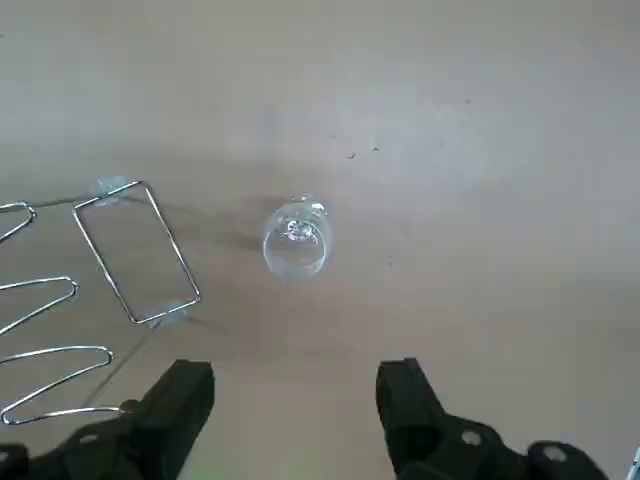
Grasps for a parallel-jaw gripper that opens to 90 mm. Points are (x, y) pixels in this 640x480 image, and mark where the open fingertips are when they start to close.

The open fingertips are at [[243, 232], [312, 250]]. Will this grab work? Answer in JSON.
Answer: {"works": false, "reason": "finger_hits_object"}

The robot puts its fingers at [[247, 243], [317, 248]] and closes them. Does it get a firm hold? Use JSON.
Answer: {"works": false, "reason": "finger_hits_object"}

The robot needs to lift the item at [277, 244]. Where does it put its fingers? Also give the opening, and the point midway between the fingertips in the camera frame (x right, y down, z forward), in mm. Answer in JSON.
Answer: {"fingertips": [[263, 231], [331, 245]], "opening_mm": 90, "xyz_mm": [-33, -7, 503]}

